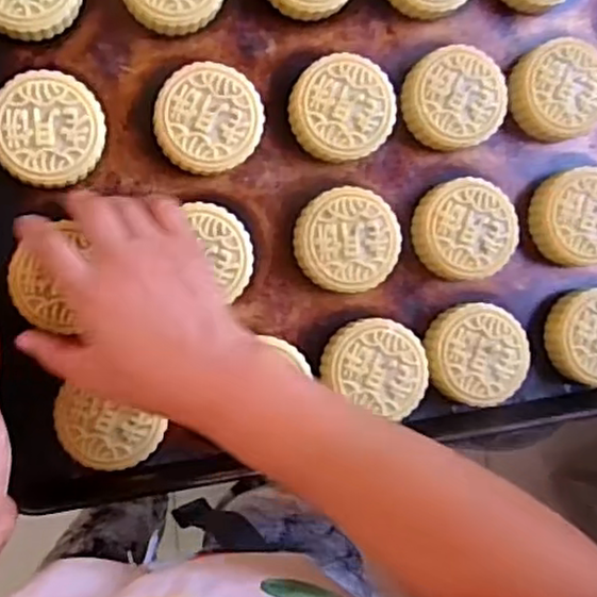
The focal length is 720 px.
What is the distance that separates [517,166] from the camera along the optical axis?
1.822ft

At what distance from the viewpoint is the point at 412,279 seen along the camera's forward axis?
0.539 m

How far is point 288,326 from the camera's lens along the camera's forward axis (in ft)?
1.677

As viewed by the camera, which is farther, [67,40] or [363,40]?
[363,40]

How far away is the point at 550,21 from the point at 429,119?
0.136 m

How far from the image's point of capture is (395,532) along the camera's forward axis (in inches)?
14.06

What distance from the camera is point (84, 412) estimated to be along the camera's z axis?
449 mm

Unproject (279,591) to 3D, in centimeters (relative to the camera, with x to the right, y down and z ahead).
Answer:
(-1.0, 14.0, 35.3)

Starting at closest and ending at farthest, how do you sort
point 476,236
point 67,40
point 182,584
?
1. point 182,584
2. point 67,40
3. point 476,236

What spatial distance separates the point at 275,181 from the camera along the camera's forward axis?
50.9 cm

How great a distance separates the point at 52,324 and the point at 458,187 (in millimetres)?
291

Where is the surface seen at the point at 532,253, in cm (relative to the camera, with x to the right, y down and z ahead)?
(17.4, -3.5, 55.8)

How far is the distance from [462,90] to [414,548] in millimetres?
315

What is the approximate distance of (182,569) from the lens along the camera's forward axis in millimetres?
372

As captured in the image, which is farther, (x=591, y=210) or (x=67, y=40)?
(x=591, y=210)

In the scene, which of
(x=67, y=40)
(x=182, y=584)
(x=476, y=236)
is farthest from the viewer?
(x=476, y=236)

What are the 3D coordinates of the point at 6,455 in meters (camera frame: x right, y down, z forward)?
(-0.164, 0.088, 0.396)

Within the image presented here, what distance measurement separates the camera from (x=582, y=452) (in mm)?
1564

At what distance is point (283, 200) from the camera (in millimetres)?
511

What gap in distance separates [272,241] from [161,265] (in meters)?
0.133

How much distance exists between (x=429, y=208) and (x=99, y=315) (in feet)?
0.833

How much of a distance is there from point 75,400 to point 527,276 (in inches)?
13.36

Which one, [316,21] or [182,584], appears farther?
[316,21]
